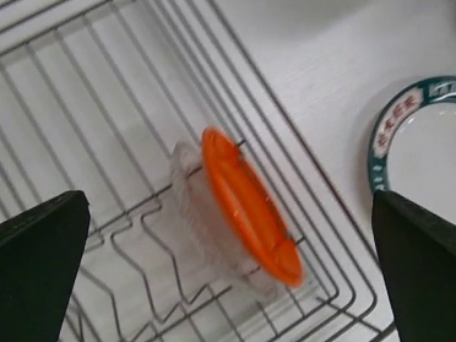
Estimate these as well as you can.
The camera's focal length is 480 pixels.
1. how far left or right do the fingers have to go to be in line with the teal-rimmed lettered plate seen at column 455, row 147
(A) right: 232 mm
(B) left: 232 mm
(A) right: 232 mm
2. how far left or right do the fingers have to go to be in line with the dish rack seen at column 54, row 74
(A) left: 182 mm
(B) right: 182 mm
(A) left: 182 mm
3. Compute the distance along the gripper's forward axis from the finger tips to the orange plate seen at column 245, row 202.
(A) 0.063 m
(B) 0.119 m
(B) 0.119 m
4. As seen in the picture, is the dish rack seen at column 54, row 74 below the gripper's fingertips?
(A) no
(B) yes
(A) no
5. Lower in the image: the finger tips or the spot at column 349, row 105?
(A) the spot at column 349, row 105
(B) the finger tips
(B) the finger tips
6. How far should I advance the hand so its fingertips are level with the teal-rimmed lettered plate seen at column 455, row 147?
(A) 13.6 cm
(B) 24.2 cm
(B) 24.2 cm
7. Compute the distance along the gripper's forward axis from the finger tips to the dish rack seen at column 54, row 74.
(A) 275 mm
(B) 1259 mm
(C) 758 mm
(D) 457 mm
(A) 275 mm
